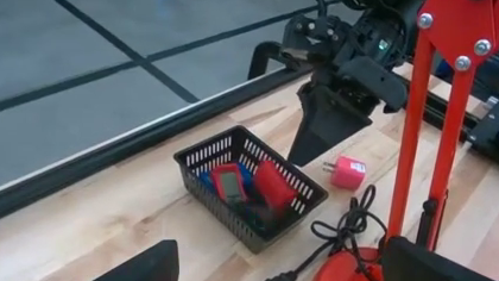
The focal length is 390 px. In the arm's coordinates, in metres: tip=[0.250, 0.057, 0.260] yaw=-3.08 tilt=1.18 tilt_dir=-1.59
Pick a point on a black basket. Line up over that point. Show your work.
Black basket: pixel (234, 147)
Where the gripper would land: below the picture
Gap right in the picture ≈ 0.014 m
Gap up in the picture ≈ 0.353 m
Picture right, in the arm's axes = (cos(yaw), sin(yaw)) = (cos(-3.08), sin(-3.08)) = (-0.998, -0.062)
Picture up, in the arm's axes = (-sin(yaw), cos(yaw)) = (0.062, -0.998)
Move = gap right · picture right + gap up · picture up = 0.014 · (-0.998, -0.062) + 0.353 · (0.062, -0.998) = (0.008, -0.353) m
New position = tip + move = (0.250, 0.057) + (0.008, -0.353) = (0.258, -0.296) m
Length of the move = √(0.008² + (-0.353)²) = 0.353 m
Lined up before moving (within 0.02 m)? 0.353 ≥ 0.02, so no
